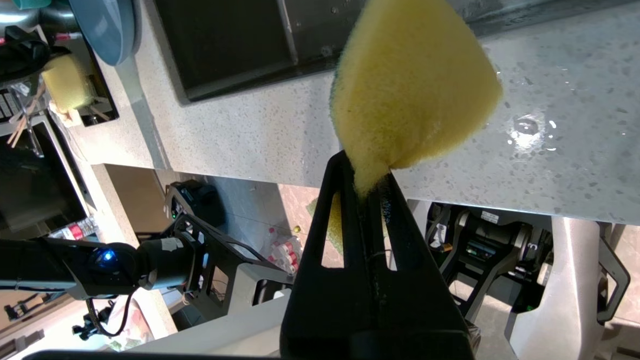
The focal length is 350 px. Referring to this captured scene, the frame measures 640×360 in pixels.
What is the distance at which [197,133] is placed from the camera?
470 millimetres

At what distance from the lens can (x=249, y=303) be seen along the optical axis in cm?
53.7

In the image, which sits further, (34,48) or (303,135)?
(34,48)

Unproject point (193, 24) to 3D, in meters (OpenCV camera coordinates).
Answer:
(-0.178, -0.217, 0.488)

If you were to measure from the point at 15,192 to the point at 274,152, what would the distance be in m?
1.267

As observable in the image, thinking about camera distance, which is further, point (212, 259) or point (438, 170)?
point (212, 259)

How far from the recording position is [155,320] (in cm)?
140.0

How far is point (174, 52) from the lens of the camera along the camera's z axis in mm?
474

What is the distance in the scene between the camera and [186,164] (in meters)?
0.536

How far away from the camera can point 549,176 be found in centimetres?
18.8

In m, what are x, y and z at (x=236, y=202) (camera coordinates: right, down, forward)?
(-0.587, 0.161, 2.463)

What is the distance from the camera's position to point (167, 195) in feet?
8.908

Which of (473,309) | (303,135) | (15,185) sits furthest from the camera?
(15,185)

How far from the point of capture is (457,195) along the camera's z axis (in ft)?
0.761

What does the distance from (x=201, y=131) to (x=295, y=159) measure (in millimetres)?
183

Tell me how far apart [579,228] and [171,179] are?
3.061 meters

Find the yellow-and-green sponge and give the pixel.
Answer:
[409, 80]

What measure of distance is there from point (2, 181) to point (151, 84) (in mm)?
1006
